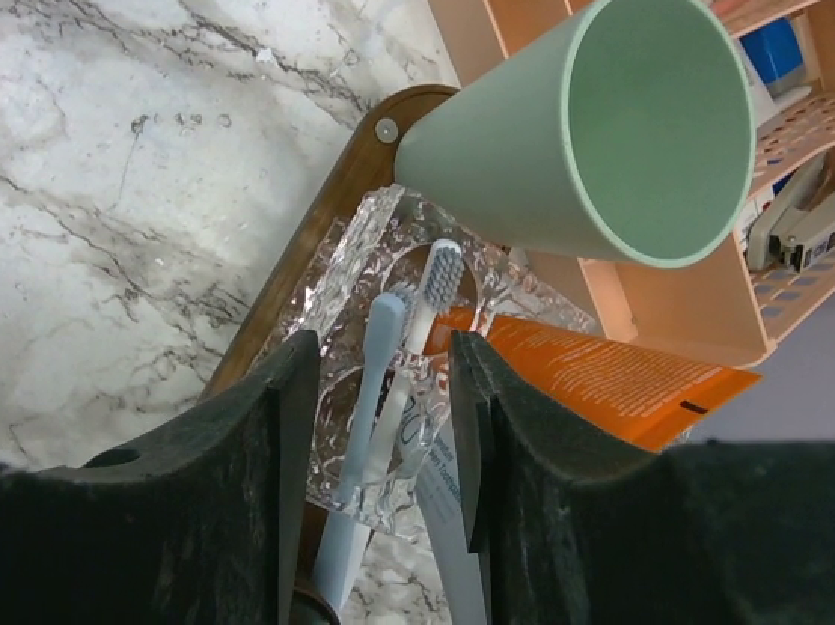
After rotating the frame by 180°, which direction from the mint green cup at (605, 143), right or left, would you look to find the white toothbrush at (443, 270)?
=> right
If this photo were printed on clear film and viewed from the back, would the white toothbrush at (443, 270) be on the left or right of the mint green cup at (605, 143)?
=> right
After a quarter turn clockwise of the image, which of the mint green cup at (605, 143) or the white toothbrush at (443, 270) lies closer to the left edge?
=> the white toothbrush
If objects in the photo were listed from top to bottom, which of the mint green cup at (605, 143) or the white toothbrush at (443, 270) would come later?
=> the white toothbrush
